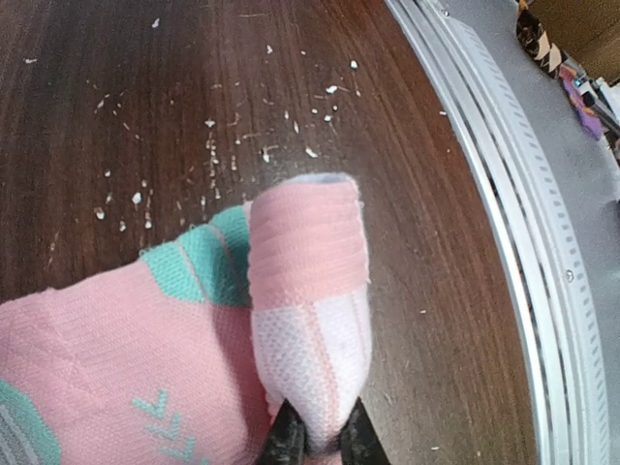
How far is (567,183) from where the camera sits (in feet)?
0.836

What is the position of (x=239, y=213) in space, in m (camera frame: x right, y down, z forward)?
(-0.026, -0.010, 0.106)

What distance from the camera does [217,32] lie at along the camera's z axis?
14.4cm

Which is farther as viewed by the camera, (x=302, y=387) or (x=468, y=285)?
(x=468, y=285)

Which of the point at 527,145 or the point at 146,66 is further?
the point at 527,145

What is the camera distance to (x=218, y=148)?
12.4cm

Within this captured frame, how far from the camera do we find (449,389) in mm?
134

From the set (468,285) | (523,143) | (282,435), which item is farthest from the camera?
(523,143)

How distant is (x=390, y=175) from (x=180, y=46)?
12.4 centimetres

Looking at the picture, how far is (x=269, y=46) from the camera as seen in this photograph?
6.07 inches

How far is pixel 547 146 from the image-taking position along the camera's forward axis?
26.0 centimetres

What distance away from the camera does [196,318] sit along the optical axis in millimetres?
91

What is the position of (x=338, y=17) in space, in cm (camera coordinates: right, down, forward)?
(1.4, -15.5, 18.9)

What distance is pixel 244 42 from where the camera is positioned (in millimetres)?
148

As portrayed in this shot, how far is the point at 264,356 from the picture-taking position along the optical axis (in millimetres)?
78

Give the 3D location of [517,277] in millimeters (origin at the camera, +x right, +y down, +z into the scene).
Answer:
(125, 22, 178)

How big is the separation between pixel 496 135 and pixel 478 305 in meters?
0.143

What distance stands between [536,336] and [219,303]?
190 mm

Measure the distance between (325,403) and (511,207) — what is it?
0.190 metres

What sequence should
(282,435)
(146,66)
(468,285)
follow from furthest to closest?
1. (468,285)
2. (146,66)
3. (282,435)

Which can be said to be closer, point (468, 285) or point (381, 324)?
point (381, 324)

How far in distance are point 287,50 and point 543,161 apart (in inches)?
9.48

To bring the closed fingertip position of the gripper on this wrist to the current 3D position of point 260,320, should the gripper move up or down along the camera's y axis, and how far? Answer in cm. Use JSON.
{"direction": "up", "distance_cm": 3.4}

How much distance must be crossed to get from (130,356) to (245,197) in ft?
0.234

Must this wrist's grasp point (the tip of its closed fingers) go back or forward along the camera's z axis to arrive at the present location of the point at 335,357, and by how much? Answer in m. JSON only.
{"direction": "back", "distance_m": 0.018}

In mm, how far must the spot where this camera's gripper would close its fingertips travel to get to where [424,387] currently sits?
59

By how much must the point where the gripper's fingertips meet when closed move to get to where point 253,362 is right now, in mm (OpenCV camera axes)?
(-21, -16, 1)
